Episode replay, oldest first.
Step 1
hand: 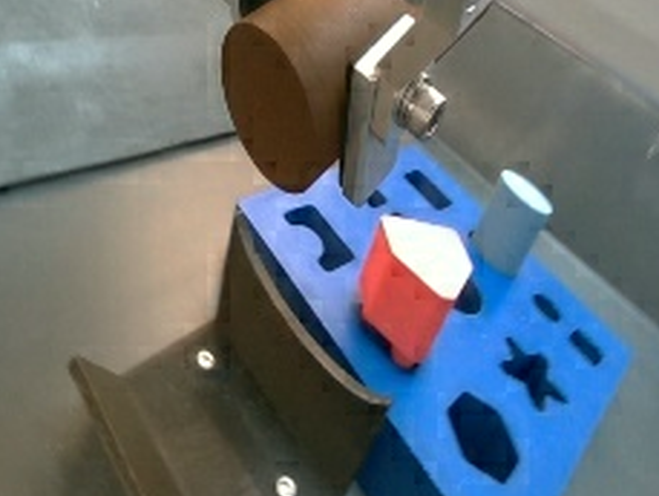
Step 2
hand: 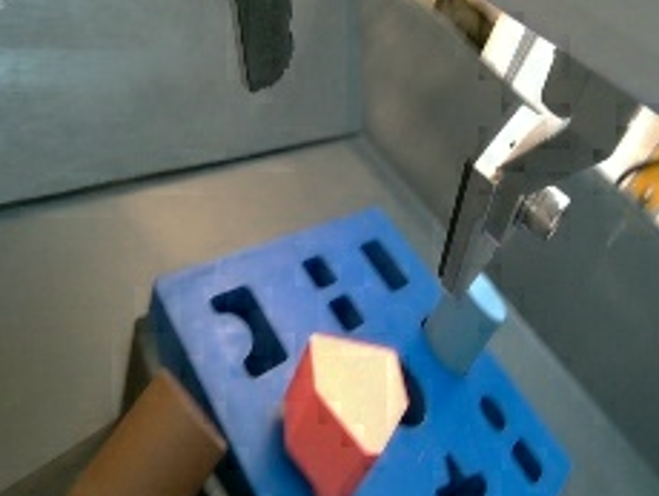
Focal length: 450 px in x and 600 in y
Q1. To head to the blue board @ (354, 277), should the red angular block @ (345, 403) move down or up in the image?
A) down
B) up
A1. B

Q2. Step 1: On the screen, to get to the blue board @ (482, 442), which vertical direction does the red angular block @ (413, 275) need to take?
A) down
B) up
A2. A

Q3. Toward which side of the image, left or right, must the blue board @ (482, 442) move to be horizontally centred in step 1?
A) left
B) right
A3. A

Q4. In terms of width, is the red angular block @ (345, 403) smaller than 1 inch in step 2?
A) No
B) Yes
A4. A

